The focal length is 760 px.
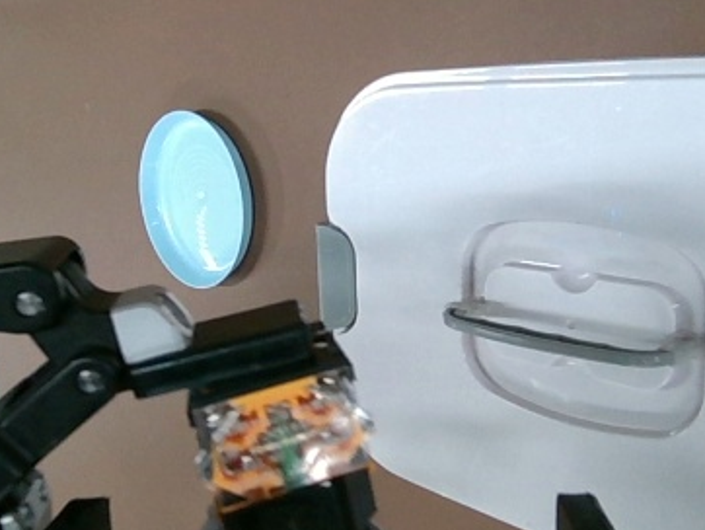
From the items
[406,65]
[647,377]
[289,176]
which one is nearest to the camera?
[647,377]

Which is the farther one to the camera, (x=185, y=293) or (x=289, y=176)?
(x=185, y=293)

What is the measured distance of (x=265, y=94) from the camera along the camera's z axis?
2.292 feet

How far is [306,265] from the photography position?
0.704 metres

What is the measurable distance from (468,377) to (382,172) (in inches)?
4.71

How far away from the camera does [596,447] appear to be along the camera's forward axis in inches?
14.07

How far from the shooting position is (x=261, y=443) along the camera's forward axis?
208mm

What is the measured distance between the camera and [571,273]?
1.139 ft

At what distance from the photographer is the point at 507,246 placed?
0.369 metres

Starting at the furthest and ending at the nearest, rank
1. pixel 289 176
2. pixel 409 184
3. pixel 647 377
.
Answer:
pixel 289 176, pixel 409 184, pixel 647 377

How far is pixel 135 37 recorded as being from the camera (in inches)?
32.67

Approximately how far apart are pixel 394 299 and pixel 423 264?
31mm

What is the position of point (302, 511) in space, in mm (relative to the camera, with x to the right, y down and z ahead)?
(-13, 67, 209)

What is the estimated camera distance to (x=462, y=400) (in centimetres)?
40.8

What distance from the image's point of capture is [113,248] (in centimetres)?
94.4

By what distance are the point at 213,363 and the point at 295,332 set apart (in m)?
0.025

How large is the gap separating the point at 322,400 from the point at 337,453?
15 millimetres

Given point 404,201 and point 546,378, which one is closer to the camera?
point 546,378

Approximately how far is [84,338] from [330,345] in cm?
7.0

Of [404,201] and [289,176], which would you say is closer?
[404,201]

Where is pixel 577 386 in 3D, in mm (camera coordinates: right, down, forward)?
(108, 58, 359)

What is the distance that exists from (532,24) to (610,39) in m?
0.058

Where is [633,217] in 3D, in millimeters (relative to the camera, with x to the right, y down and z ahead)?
(122, -21, 320)
